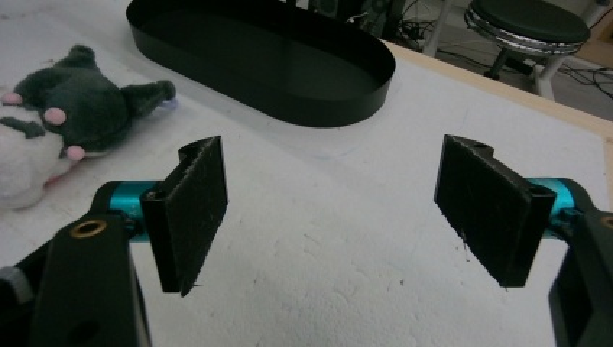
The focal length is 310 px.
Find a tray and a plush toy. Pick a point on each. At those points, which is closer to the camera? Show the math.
Tray: pixel (288, 61), depth ~ 34.3 cm
Plush toy: pixel (68, 113), depth ~ 19.3 cm
Compare the depths: 19.3 < 34.3
Closer to the camera: plush toy
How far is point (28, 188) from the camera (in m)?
0.18
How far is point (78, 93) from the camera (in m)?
0.20
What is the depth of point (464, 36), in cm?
193.3
